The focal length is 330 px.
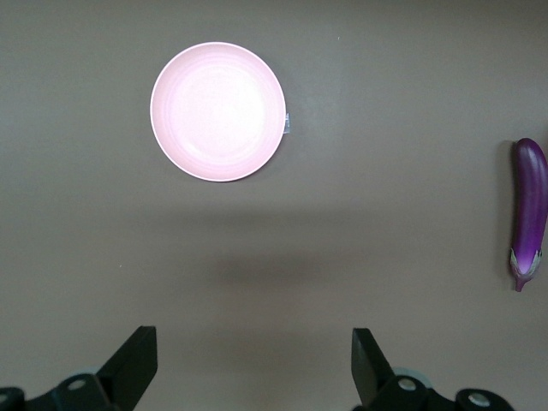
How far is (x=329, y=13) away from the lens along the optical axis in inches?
19.18

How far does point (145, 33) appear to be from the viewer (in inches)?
19.20

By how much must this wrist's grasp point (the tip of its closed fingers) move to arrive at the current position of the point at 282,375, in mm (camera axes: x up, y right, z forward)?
(-229, 21, 414)

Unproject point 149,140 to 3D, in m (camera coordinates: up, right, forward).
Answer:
(0.106, -0.197, 0.512)

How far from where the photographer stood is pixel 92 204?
526mm

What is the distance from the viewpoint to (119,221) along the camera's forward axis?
532 millimetres

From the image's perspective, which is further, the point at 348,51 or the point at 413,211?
the point at 413,211

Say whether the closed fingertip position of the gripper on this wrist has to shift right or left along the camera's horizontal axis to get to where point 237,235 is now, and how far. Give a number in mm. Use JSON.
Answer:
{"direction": "left", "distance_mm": 53}

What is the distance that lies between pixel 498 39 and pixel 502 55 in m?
0.023

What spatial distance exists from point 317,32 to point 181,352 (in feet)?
1.844

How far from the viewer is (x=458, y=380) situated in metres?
0.584

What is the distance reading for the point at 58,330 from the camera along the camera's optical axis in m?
0.560

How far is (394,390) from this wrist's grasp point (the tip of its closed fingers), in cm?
7.8

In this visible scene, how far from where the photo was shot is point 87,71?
49.5 centimetres

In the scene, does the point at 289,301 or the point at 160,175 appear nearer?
the point at 160,175

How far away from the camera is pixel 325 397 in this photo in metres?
0.586

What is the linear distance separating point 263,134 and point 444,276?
0.381 m

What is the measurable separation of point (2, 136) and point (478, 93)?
29.04 inches

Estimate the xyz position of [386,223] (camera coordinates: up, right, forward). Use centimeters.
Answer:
(-2.4, 17.8, 53.8)

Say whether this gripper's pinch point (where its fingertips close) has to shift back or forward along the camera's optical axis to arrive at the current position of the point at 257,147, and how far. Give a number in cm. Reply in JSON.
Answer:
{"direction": "forward", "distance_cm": 34.4}

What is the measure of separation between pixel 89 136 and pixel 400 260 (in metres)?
0.534

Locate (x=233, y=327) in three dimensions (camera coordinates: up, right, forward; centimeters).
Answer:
(-20.1, -7.4, 56.3)

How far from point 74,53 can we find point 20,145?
0.166m

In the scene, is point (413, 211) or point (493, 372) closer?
point (413, 211)

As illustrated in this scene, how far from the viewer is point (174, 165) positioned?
0.519 meters
